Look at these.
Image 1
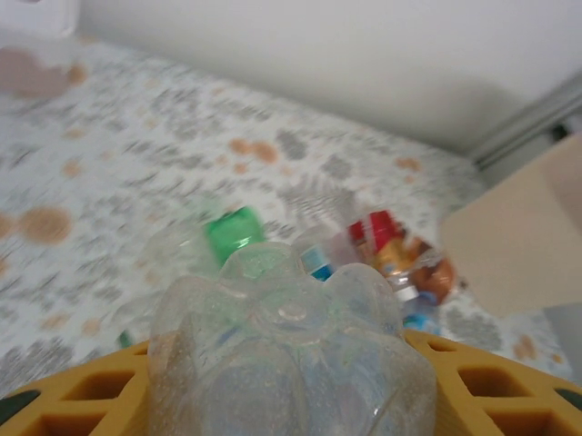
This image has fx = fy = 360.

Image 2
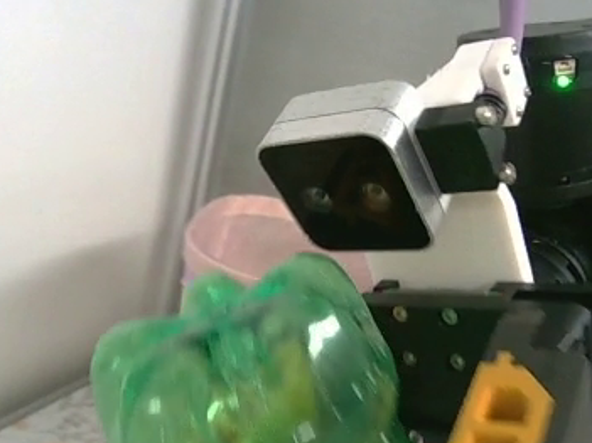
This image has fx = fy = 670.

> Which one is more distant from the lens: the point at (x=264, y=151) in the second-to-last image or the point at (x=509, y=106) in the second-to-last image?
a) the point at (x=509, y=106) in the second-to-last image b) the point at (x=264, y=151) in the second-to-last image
a
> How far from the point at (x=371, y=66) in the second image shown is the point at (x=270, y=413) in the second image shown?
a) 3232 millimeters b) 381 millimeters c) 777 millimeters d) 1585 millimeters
c
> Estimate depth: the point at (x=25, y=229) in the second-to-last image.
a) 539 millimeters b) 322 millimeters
b
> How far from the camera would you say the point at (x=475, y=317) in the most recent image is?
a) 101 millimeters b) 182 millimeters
b
